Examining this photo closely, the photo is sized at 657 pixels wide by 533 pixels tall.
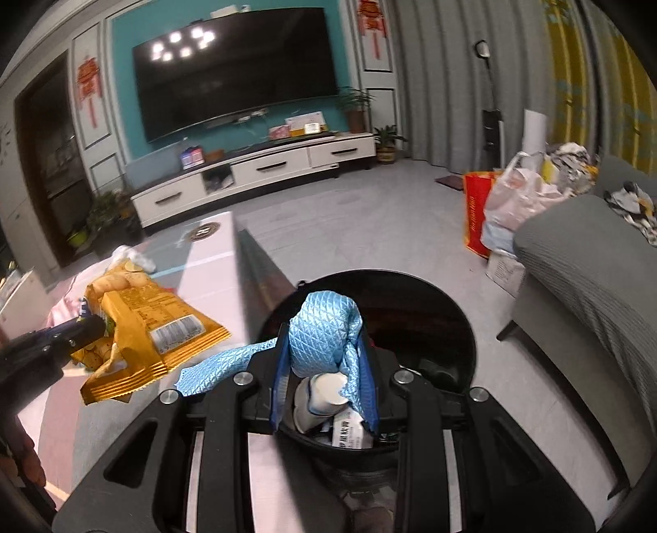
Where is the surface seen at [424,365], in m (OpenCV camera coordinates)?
(0.142, 0.141, 0.324)

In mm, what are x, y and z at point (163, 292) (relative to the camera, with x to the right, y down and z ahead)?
(-127, 20, 168)

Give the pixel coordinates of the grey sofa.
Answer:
(582, 278)

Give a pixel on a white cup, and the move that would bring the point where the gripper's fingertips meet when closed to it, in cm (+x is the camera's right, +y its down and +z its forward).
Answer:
[325, 394], offset (-0.2, 11.5, 14.5)

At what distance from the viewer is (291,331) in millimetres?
108

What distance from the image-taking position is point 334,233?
4.171ft

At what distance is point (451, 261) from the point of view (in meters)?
0.965

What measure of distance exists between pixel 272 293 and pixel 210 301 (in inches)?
15.02

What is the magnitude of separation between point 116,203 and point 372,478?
2.299 m

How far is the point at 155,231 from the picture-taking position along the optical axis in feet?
5.494

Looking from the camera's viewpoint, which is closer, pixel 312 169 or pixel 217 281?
pixel 217 281

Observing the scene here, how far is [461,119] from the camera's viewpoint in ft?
5.181

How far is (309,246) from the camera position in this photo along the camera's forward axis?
1.204 m

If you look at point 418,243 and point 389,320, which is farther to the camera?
point 418,243

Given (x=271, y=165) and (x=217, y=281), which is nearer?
(x=217, y=281)

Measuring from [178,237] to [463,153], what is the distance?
2.127 meters

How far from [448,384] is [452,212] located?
51.55 inches

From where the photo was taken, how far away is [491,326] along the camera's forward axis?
2.199ft

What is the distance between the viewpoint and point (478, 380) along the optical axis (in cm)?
54.2
